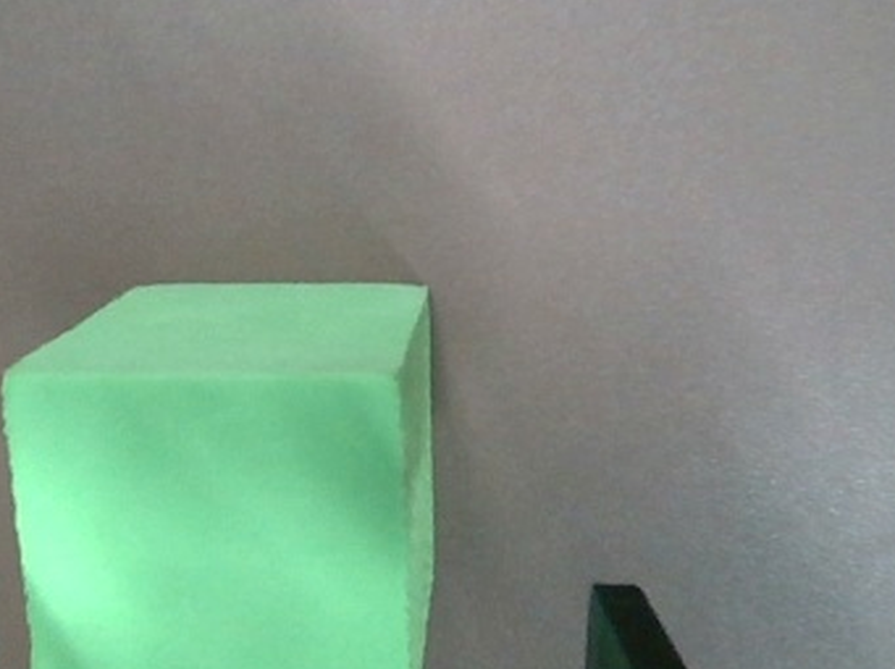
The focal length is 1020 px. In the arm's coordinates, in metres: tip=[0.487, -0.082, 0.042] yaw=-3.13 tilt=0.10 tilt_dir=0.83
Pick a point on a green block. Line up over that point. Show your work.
Green block: at (221, 460)
Spot straight below the gripper: (290, 634)
Error right in the image ~ -0.007 m
Error up in the image ~ 0.036 m
Image right, in the arm's axes = (cos(yaw), sin(yaw)) = (cos(-3.13), sin(-3.13)) = (-1.000, -0.012)
Image up, in the arm's axes = (-sin(yaw), cos(yaw)) = (0.012, -1.000)
Move = error right * image right + error up * image up = -0.007 * (-1.000, -0.012) + 0.036 * (0.012, -1.000) = (0.007, -0.036) m
Target = tip + move = (0.487, -0.082) + (0.007, -0.036) = (0.494, -0.118) m
Length of the move = sqrt(0.007**2 + (-0.036)**2) = 0.037 m
Lined up before the move (within 0.02 m)? 0.037 >= 0.02, so no
